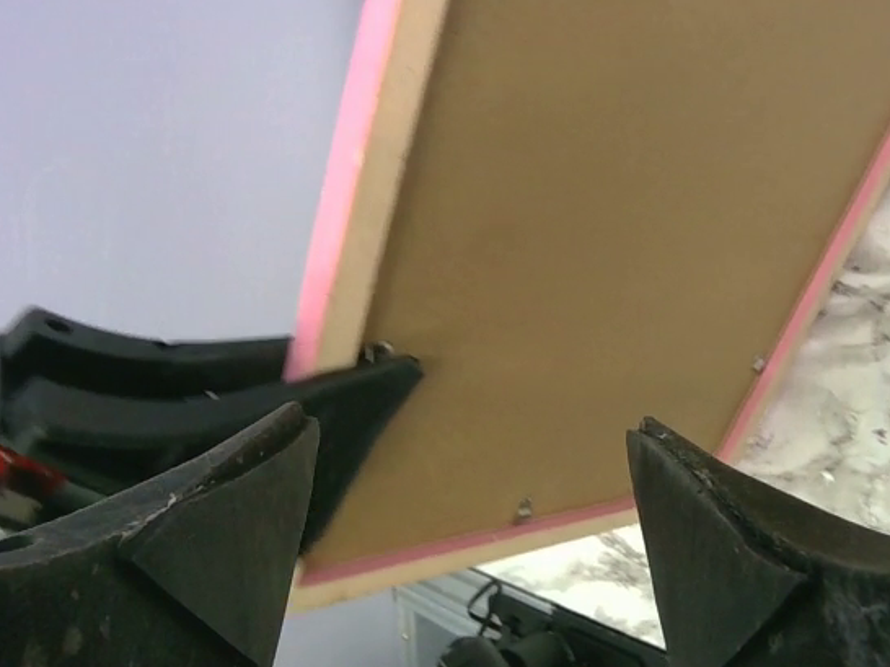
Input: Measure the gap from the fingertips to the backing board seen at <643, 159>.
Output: The separation between the fingertips and the backing board seen at <643, 159> measures 164 millimeters.
